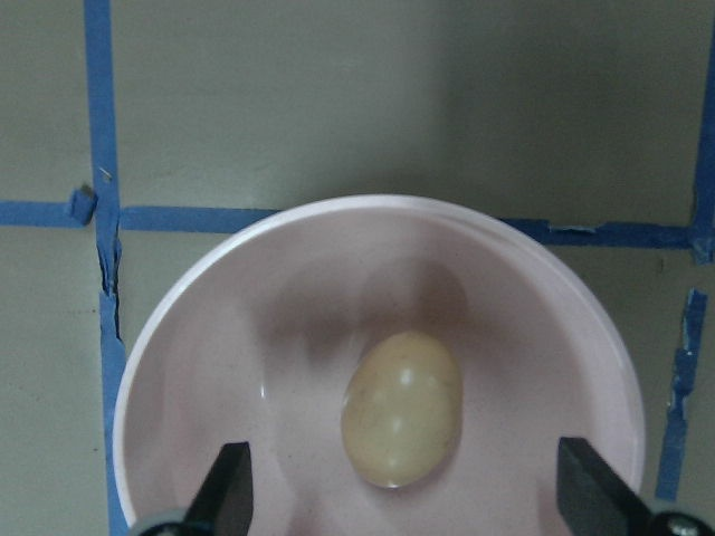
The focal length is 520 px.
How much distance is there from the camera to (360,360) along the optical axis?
0.208 meters

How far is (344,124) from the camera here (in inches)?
7.80

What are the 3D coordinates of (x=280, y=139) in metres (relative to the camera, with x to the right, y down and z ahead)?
(-0.031, -0.049, 0.199)

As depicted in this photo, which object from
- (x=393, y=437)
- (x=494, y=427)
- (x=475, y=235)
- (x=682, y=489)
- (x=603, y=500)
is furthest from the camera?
(x=682, y=489)

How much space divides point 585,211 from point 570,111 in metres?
0.039

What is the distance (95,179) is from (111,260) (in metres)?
0.032

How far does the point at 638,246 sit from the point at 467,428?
0.100 m

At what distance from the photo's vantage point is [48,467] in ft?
0.724

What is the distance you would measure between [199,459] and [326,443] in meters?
0.053

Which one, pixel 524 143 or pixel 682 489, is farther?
pixel 682 489

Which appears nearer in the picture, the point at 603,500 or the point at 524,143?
the point at 603,500

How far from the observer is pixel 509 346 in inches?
7.35

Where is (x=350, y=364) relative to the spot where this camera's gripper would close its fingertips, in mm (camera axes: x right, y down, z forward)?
(-17, -19, 48)

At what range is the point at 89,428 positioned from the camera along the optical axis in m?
0.218

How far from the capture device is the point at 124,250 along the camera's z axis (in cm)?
20.6

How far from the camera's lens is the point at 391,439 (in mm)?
176

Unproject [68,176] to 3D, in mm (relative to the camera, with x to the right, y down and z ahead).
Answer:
(-114, -35, 201)

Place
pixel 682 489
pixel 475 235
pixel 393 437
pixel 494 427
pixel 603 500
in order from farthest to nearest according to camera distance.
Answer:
pixel 682 489, pixel 494 427, pixel 393 437, pixel 475 235, pixel 603 500

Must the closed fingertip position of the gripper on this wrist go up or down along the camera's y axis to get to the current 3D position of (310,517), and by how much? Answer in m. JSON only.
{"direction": "down", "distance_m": 0.038}

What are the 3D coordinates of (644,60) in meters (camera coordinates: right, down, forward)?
(0.106, -0.078, 0.195)

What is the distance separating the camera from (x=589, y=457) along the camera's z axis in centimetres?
13.1

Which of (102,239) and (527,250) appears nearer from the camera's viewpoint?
(527,250)

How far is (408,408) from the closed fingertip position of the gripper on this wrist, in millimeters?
19

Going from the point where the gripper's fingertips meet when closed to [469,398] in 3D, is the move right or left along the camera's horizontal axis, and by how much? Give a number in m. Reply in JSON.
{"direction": "right", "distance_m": 0.030}

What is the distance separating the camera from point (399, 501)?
0.675 feet

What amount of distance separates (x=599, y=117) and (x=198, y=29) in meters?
0.155

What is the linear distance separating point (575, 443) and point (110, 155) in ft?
0.622
